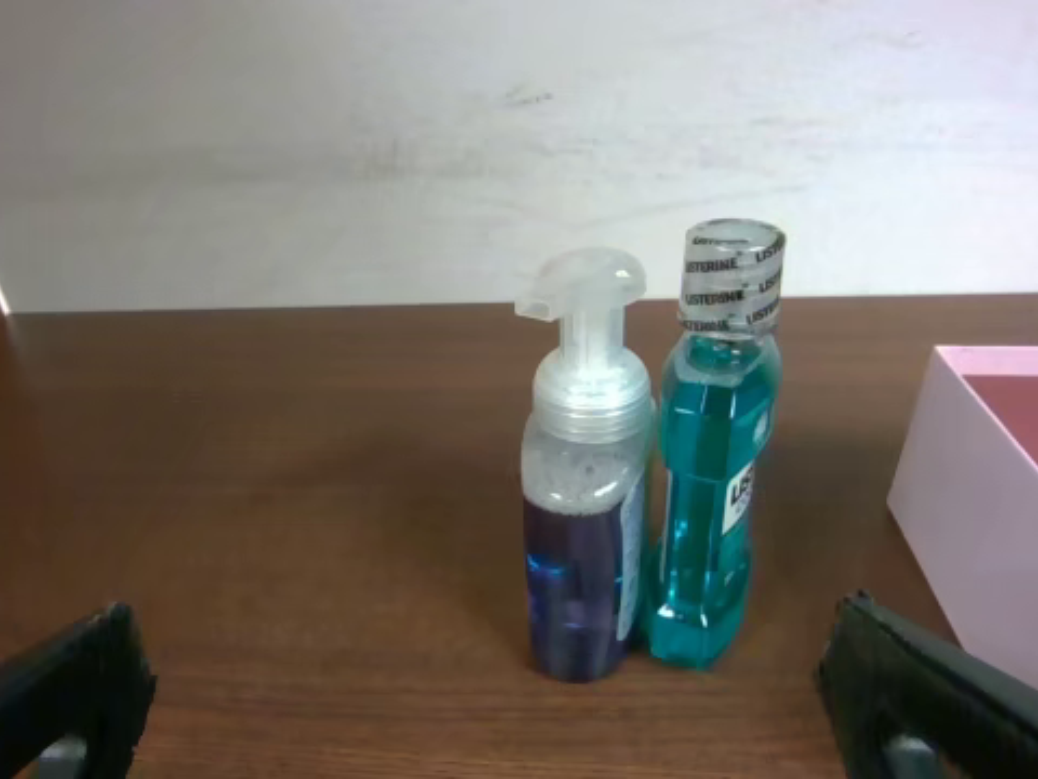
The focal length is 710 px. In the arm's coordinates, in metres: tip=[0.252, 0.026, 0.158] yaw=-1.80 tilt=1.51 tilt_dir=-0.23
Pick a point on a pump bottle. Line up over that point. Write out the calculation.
Pump bottle: pixel (584, 520)
Going straight down, the gripper lands: below the picture
Gap right in the picture: about 0.029 m
Gap up in the picture: about 0.123 m
Picture right, in the arm's axes = (cos(yaw), sin(yaw)) = (cos(-1.80), sin(-1.80)) = (-0.227, -0.974)
Picture up, in the arm's axes = (-sin(yaw), cos(yaw)) = (0.974, -0.227)
Move = gap right * picture right + gap up * picture up = 0.029 * (-0.227, -0.974) + 0.123 * (0.974, -0.227) = (0.113, -0.056) m
New position = tip + move = (0.252, 0.026) + (0.113, -0.056) = (0.365, -0.030) m
Length of the move = sqrt(0.113^2 + (-0.056)^2) = 0.126 m
Lined up already (within 0.02 m)? 0.126 >= 0.02, so no
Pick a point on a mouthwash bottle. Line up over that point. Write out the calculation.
Mouthwash bottle: pixel (716, 477)
Going straight down, the gripper lands: below the picture
Gap right in the picture: about 0.075 m
Gap up in the picture: about 0.128 m
Picture right, in the arm's axes = (cos(yaw), sin(yaw)) = (cos(-1.80), sin(-1.80)) = (-0.227, -0.974)
Picture up, in the arm's axes = (-sin(yaw), cos(yaw)) = (0.974, -0.227)
Move = gap right * picture right + gap up * picture up = 0.075 * (-0.227, -0.974) + 0.128 * (0.974, -0.227) = (0.108, -0.102) m
New position = tip + move = (0.252, 0.026) + (0.108, -0.102) = (0.360, -0.076) m
Length of the move = sqrt(0.108^2 + (-0.102)^2) = 0.149 m
Lined up already (within 0.02 m)? 0.149 >= 0.02, so no
